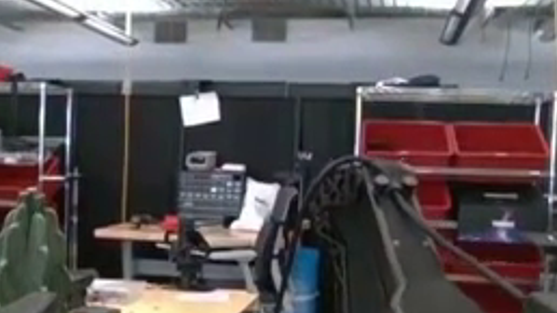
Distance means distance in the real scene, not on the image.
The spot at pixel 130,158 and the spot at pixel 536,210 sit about 2.5 metres from each other.
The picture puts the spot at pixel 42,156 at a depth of 4.5 metres.
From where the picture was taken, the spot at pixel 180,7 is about 5.0 metres away.
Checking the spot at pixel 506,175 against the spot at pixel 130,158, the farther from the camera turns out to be the spot at pixel 130,158.
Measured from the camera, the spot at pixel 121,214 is 4.5 metres away.
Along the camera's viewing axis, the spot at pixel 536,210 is 3.9 metres out.
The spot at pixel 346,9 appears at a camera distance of 5.0 metres.
